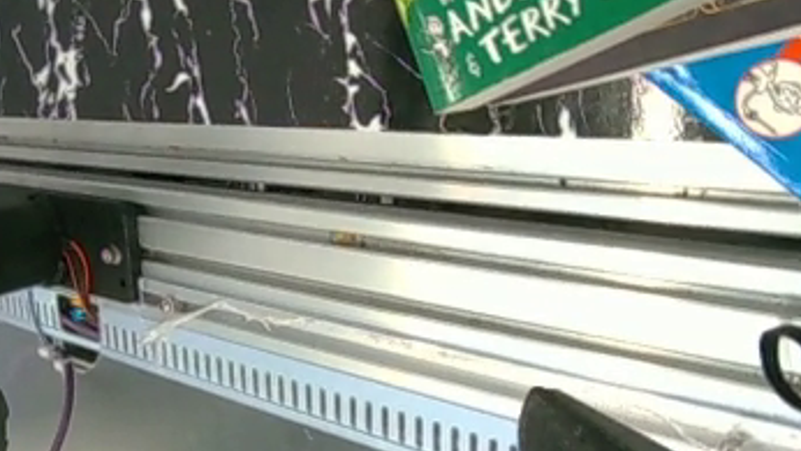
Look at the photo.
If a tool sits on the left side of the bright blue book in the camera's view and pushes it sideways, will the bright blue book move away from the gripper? Yes.
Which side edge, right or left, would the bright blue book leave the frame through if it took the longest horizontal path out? Left.
